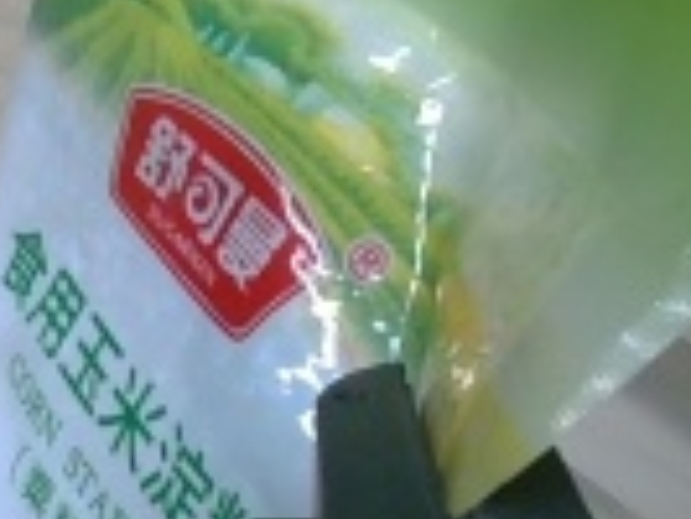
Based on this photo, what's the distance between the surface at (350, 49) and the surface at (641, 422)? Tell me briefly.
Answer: 171 millimeters or so.
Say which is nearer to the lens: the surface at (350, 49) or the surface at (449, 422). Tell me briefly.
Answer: The surface at (449, 422) is nearer the lens.
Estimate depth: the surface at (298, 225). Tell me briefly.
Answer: Looks like 127 millimeters.
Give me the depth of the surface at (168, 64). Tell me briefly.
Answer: The surface at (168, 64) sits about 147 millimeters away.
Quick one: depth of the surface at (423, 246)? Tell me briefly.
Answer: That's 117 millimeters.
